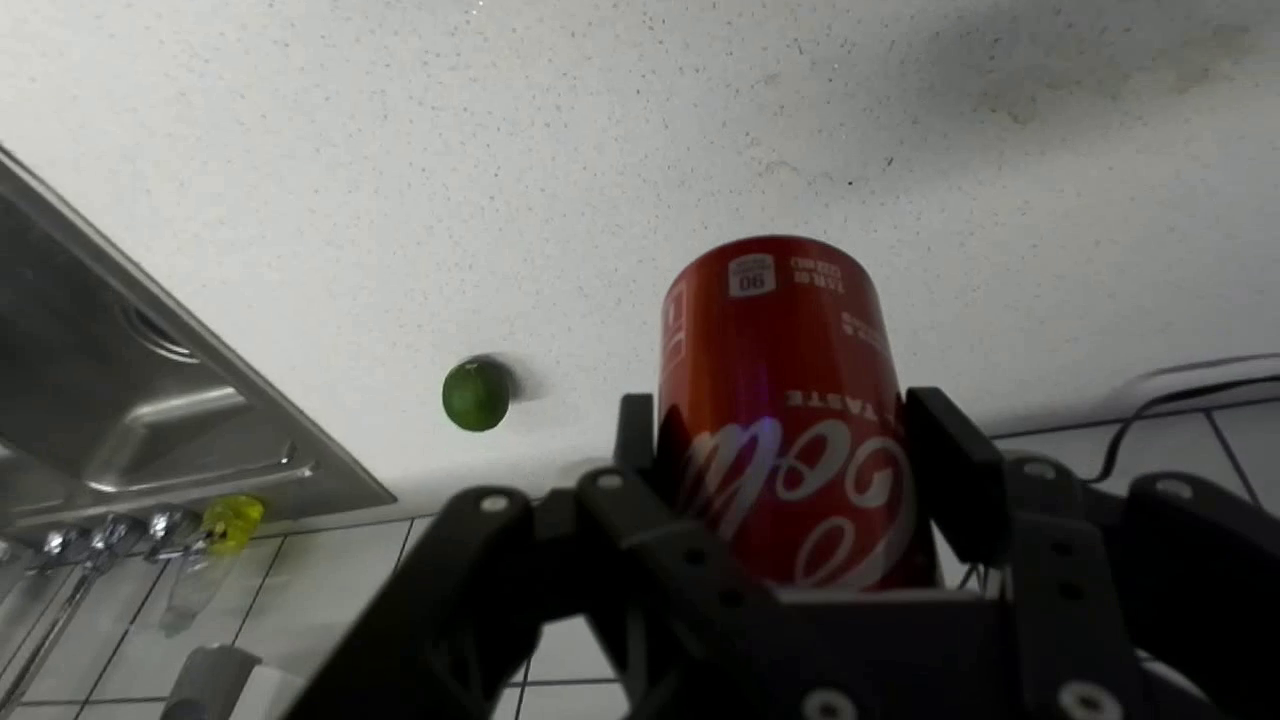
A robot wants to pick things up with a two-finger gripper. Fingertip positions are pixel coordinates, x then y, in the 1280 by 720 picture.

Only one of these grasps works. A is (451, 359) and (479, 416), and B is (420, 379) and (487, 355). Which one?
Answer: A

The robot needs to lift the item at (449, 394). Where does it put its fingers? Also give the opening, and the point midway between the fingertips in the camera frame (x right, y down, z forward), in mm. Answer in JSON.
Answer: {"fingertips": [[434, 370], [515, 414]], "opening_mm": 85, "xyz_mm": [-154, 38, 659]}

